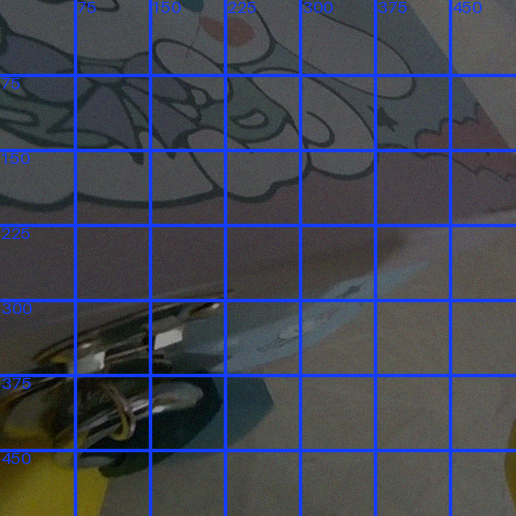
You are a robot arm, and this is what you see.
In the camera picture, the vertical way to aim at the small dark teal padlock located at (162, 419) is up.
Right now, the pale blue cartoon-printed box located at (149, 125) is 63 mm from the gripper tips.
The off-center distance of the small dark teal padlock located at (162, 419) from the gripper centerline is 21 mm to the left.
